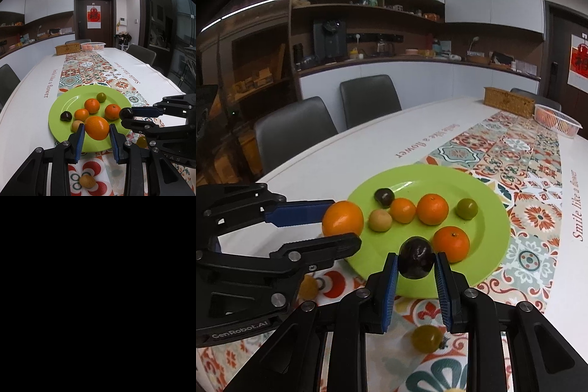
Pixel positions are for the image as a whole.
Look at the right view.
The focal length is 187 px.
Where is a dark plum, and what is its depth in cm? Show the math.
Position in the image: (416, 257)
Opposite edges: (398, 257), (434, 257)
Apparent size = 434 − 398 = 36 px
Physical size ≈ 2.3 cm
Distance from the camera = focal length × physical size ÷ apparent size = 187 × 2.3 ÷ 36 = 11.9 cm
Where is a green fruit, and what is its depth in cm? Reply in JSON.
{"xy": [426, 338], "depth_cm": 12.4}
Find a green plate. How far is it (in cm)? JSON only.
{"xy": [491, 229], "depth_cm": 21.5}
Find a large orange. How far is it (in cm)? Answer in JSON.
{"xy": [343, 218], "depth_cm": 11.9}
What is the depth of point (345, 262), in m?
0.200
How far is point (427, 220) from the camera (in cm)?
22.2
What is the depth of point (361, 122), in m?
0.929
